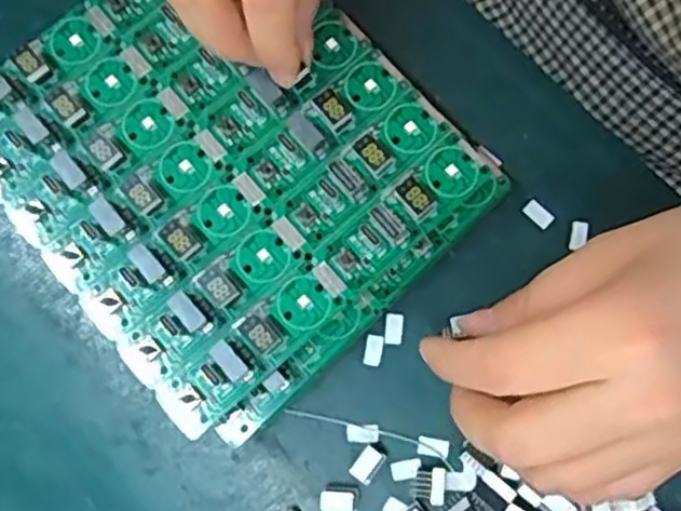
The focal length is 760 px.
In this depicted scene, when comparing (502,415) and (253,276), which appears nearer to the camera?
(502,415)

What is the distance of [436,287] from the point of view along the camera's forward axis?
0.951 ft

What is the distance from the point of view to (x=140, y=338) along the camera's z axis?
0.267 meters

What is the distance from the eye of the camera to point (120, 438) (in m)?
0.289

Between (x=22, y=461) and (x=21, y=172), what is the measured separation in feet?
0.343

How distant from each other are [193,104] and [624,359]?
17.2cm

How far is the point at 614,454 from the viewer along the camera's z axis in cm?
21.3

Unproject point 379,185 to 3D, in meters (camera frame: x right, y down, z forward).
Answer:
(0.014, -0.025, 0.268)

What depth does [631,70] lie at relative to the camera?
13.51 inches

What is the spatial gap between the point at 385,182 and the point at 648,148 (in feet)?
0.556

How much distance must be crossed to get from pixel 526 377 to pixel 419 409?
3.01 inches

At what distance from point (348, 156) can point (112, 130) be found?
0.085 meters

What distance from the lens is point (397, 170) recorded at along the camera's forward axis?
26.8cm

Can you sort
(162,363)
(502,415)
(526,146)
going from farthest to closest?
(526,146)
(162,363)
(502,415)

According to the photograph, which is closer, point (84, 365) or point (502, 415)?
point (502, 415)

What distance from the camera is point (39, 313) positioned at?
11.91 inches

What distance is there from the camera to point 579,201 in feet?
0.941

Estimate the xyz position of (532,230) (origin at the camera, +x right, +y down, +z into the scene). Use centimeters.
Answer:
(7.4, -1.0, 28.7)

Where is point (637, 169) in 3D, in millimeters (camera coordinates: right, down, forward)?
(116, -34, 288)

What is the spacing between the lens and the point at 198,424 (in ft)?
0.851

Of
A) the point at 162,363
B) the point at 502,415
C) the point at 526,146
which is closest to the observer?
the point at 502,415

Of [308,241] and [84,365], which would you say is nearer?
[308,241]
